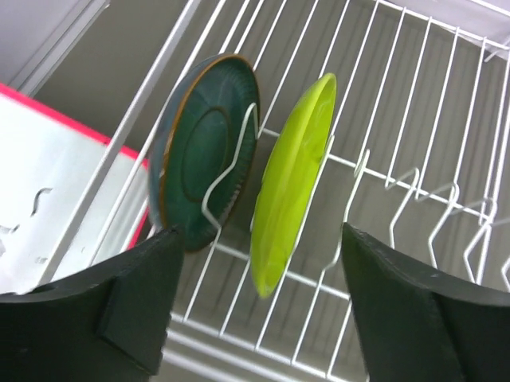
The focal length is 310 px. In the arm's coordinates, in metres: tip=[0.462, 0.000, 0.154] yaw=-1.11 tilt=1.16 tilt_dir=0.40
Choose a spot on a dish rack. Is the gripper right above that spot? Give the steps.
Dish rack: at (420, 127)
Where the gripper would land: (255, 237)
Gap right in the picture ≈ 0.181 m
Gap up in the picture ≈ 0.129 m
Picture right, in the arm's axes = (cos(yaw), sin(yaw)) = (cos(-1.11), sin(-1.11)) = (0.445, -0.896)
Picture up, in the arm's axes = (-sin(yaw), cos(yaw)) = (0.896, 0.445)
Move = gap right · picture right + gap up · picture up = 0.181 · (0.445, -0.896) + 0.129 · (0.896, 0.445) = (0.196, -0.105) m
Goal = tip + move = (0.462, 0.000) + (0.196, -0.105) = (0.658, -0.105) m
Length of the move = √(0.196² + (-0.105)²) = 0.222 m
Lined up (within 0.02 m)? 0.222 ≥ 0.02, so no
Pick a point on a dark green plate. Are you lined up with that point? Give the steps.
Dark green plate: at (199, 129)
Where the gripper would land: (255, 237)
Gap right in the picture ≈ -0.035 m
Gap up in the picture ≈ 0.072 m
Picture right, in the arm's axes = (cos(yaw), sin(yaw)) = (cos(-1.11), sin(-1.11)) = (0.445, -0.896)
Picture up, in the arm's axes = (-sin(yaw), cos(yaw)) = (0.896, 0.445)
Move = gap right · picture right + gap up · picture up = -0.035 · (0.445, -0.896) + 0.072 · (0.896, 0.445) = (0.049, 0.063) m
Goal = tip + move = (0.462, 0.000) + (0.049, 0.063) = (0.511, 0.063) m
Length of the move = √(0.049² + 0.063²) = 0.080 m
Lined up (within 0.02 m)? 0.080 ≥ 0.02, so no
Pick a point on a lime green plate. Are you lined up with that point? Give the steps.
Lime green plate: at (291, 171)
Where the gripper would land: (255, 237)
Gap right in the picture ≈ 0.013 m
Gap up in the picture ≈ 0.027 m
Picture right, in the arm's axes = (cos(yaw), sin(yaw)) = (cos(-1.11), sin(-1.11)) = (0.445, -0.896)
Picture up, in the arm's axes = (-sin(yaw), cos(yaw)) = (0.896, 0.445)
Move = gap right · picture right + gap up · picture up = 0.013 · (0.445, -0.896) + 0.027 · (0.896, 0.445) = (0.030, 0.000) m
Goal = tip + move = (0.462, 0.000) + (0.030, 0.000) = (0.492, 0.000) m
Length of the move = √(0.030² + 0.000²) = 0.030 m
Lined up (within 0.02 m)? 0.030 ≥ 0.02, so no
